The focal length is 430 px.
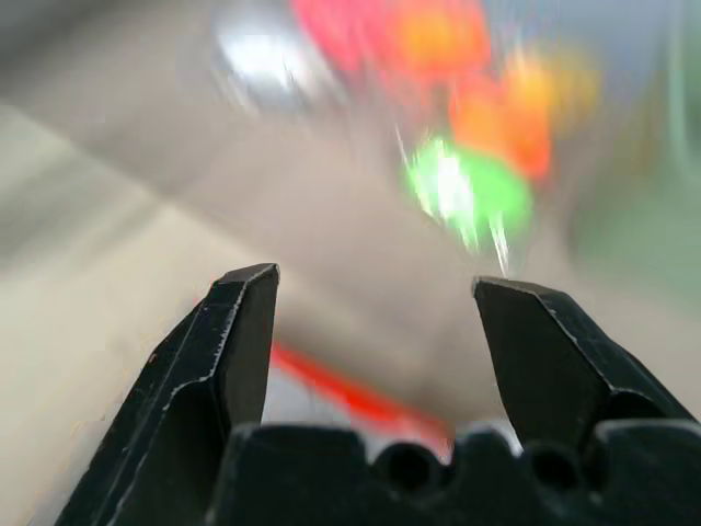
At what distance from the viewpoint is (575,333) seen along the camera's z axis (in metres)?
0.069

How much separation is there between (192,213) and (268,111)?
11.5 cm

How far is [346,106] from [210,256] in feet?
0.544

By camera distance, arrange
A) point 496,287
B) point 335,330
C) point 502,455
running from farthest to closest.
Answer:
1. point 335,330
2. point 496,287
3. point 502,455

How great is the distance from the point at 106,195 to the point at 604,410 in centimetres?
35.7

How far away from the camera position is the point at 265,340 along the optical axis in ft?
0.284

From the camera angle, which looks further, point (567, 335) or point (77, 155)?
point (77, 155)

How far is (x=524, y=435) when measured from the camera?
80mm

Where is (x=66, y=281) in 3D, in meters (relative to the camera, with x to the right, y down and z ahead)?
(-0.192, 0.013, 0.294)

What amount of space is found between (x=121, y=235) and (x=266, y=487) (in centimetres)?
31.2

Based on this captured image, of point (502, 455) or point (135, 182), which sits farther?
point (135, 182)

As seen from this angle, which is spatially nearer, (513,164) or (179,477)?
(179,477)

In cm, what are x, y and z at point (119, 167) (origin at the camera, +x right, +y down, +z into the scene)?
(-18.2, -7.6, 34.6)

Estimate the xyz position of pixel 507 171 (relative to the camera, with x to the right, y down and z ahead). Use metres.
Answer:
(0.126, -0.070, 0.336)

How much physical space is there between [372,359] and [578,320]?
206 millimetres

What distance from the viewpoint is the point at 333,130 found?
1.170 ft

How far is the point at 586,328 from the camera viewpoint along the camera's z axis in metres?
0.070

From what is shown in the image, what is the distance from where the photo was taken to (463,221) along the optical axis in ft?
1.057

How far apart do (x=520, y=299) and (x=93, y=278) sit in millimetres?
297

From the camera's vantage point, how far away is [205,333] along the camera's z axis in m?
0.068

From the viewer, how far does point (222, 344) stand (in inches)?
2.58

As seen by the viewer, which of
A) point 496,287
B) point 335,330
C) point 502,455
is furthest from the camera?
point 335,330

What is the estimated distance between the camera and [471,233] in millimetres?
319
